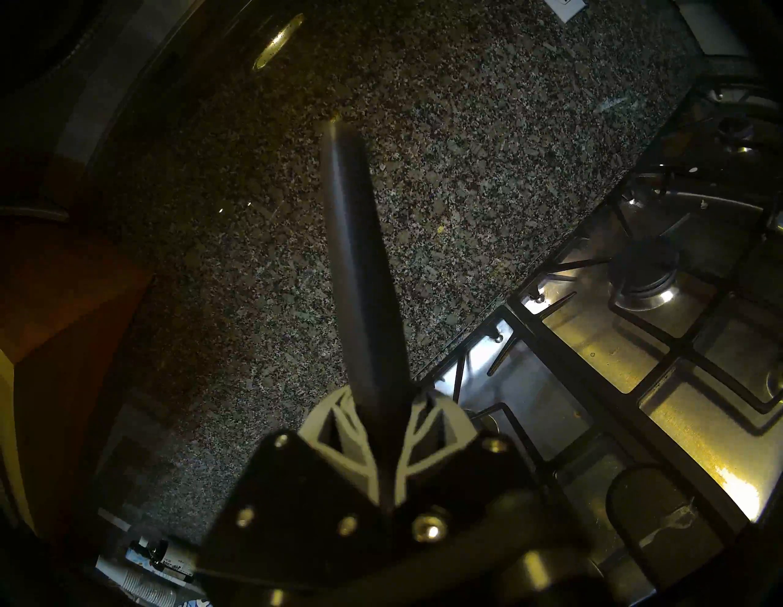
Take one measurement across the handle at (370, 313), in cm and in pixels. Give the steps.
True size ~ 2.2 cm
Edges: (337, 321), (398, 308)
Size in pixels = sqrt((398 - 337)**2 + (321 - 308)**2) = 62 px
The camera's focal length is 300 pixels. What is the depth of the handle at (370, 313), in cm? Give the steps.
Distance from the camera = focal length * true size / size in pixels = 300 * 2.2 / 62 = 10.6 cm
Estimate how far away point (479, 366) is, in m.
0.406
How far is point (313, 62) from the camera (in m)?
0.355
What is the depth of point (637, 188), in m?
0.373
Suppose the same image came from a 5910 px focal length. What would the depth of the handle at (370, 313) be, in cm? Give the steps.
Distance from the camera = focal length * true size / size in pixels = 5910 * 2.2 / 62 = 209.7 cm
